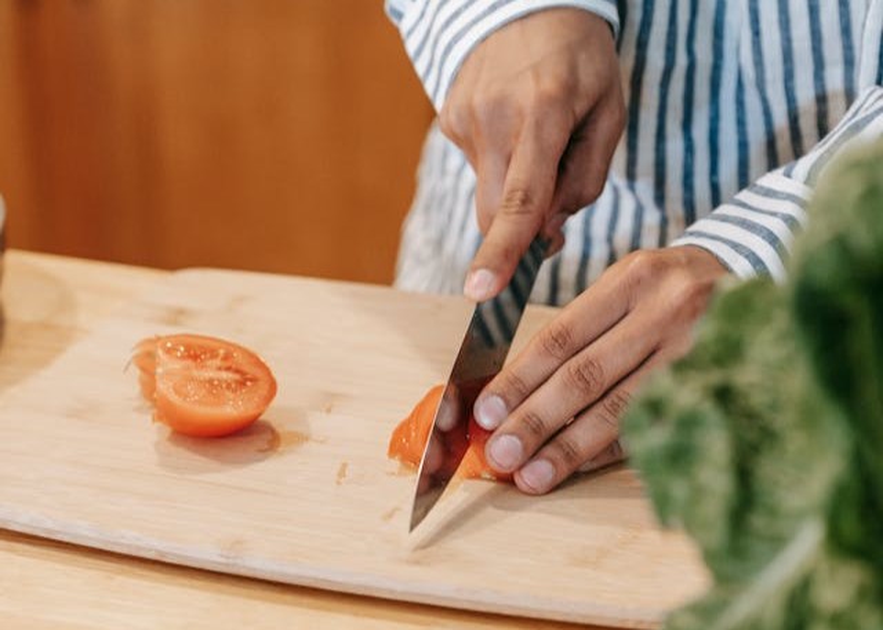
Prompt: Estimate the camera's range to the knife. Round it.
Response: 0.88 metres

Prompt: Judging from the image, how far is the sliced tomato at [203, 383] from the knife at [472, 381]? Round it.
Response: 0.13 metres

Prompt: Distance of the sliced tomato at [203, 383] from the lens? Round it.
Response: 0.89 metres

Prompt: Tell me the distance between the camera and pixel [530, 372]. Round it.
Response: 0.87 metres

Prompt: Distance from camera to pixel [730, 156]: does it exceed 2 metres?
Response: no

Prompt: For the log: distance between pixel [730, 156] and pixel [209, 539]? Round it.
Response: 0.43 metres

Prompt: If you measured straight from pixel [530, 372] to pixel [471, 443] with a ruler, what would you get? Round it.
Response: 0.04 metres

Prompt: What's the range from the camera to pixel [209, 539]? Round it.
Response: 0.80 metres

